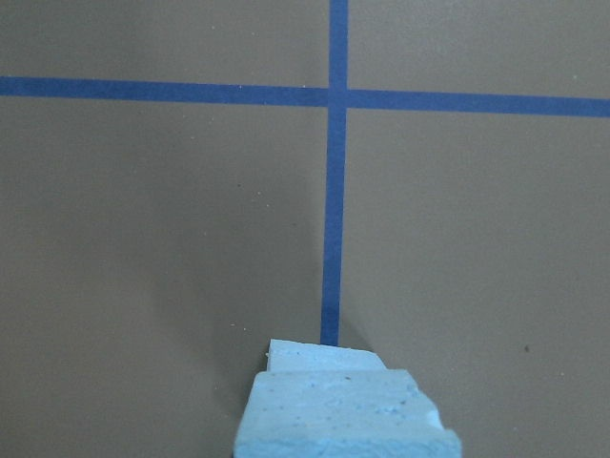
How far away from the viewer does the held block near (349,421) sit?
12.2 centimetres from the camera.
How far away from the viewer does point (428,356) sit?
25.1 centimetres from the camera.
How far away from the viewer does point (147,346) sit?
24.2 centimetres from the camera.
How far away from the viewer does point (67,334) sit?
24.0 centimetres from the camera.
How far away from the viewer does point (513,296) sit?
25.1 centimetres from the camera.
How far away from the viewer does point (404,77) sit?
24.0 centimetres from the camera.
